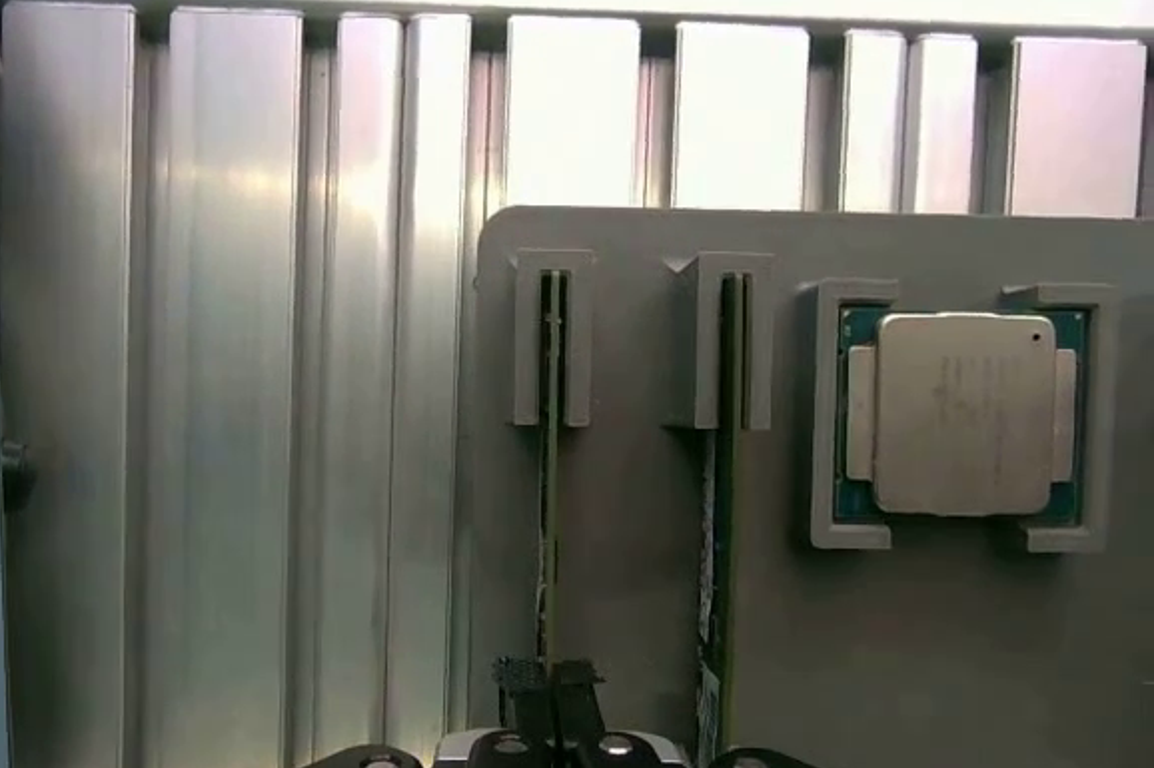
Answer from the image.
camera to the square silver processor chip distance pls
0.17 metres

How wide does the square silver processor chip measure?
0.04 metres

